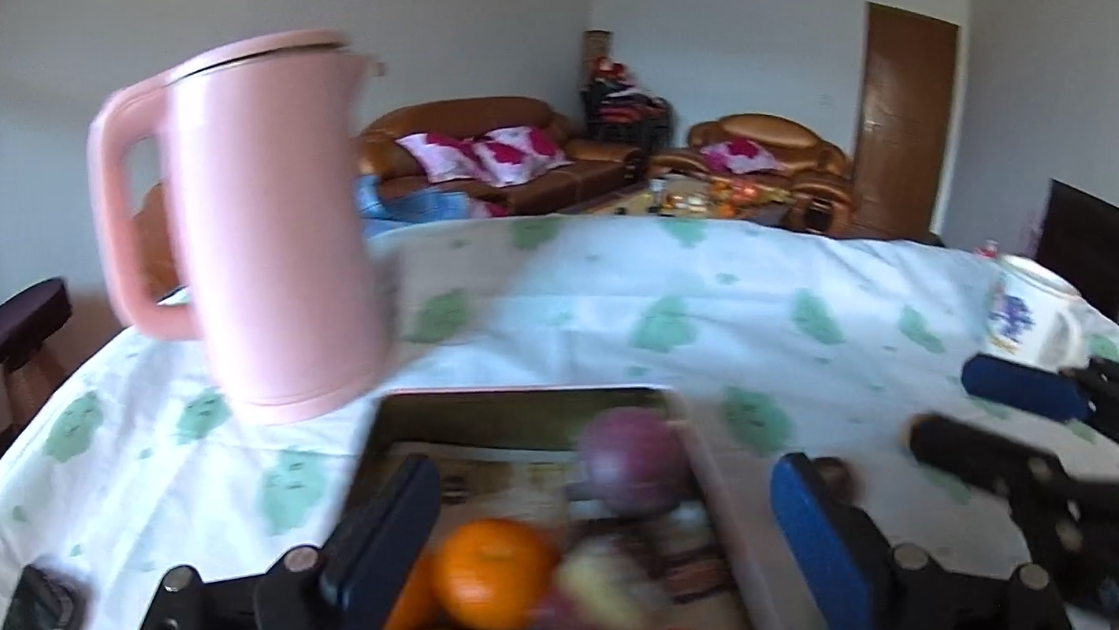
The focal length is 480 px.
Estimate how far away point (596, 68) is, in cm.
398.0
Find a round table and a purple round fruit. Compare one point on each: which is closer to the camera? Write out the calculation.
Round table: pixel (775, 296), depth ≈ 41.6 cm
Purple round fruit: pixel (634, 453), depth ≈ 19.4 cm
Depths: 19.4 < 41.6
Closer: purple round fruit
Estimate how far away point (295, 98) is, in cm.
19.5
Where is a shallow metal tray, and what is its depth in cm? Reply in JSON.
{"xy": [523, 402], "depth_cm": 23.2}
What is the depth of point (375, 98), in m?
2.363
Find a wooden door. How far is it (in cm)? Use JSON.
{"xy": [905, 114], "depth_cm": 328.8}
